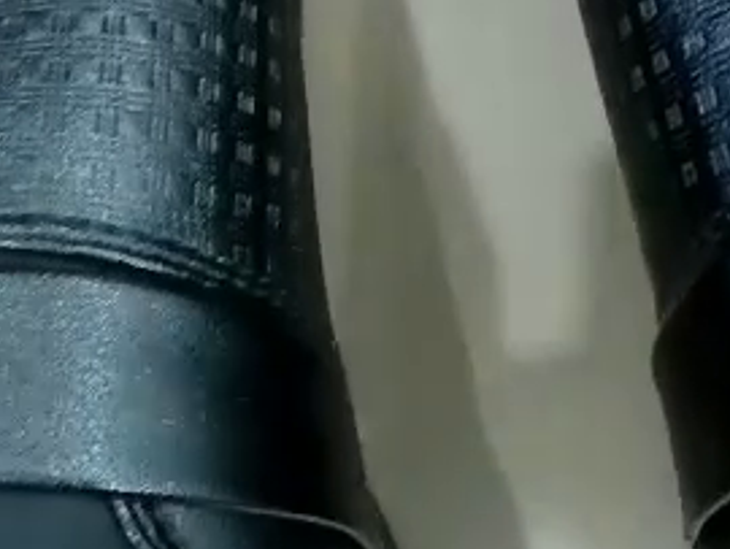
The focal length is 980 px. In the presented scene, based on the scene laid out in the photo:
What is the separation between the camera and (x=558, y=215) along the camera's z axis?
16.5 cm

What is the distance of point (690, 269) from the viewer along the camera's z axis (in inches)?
3.99

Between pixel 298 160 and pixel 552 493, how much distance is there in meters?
0.09

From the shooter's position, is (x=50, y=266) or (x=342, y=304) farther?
(x=342, y=304)

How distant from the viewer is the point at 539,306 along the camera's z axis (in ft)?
0.56

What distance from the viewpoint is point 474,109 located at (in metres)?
0.16

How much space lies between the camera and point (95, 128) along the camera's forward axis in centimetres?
10.7

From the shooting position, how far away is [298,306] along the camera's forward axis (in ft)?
0.37

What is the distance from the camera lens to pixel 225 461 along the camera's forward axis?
0.09m

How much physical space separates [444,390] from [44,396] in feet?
0.34

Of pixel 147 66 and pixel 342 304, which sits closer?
pixel 147 66

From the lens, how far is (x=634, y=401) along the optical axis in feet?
0.57

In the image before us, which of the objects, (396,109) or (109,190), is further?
(396,109)

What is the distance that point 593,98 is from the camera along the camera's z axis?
0.519ft

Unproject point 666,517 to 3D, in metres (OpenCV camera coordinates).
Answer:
(0.058, 0.047, 0.180)

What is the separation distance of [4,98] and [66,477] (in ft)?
0.16

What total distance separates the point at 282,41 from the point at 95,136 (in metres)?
0.03

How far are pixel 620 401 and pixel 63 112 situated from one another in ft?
0.37

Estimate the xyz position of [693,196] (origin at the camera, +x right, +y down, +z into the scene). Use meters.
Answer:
(0.035, -0.008, 0.100)

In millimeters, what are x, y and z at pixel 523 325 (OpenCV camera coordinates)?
(28, 9, 172)

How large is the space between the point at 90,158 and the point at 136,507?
1.60 inches
